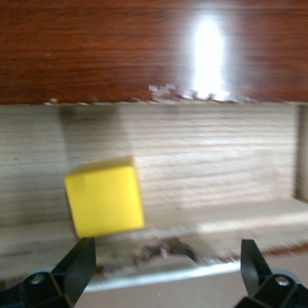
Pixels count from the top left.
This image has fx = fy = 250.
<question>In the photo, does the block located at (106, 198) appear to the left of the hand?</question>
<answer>Yes</answer>
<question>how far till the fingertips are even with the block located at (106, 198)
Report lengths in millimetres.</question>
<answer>19 millimeters</answer>
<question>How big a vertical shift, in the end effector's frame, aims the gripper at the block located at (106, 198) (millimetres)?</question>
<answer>26 millimeters up</answer>
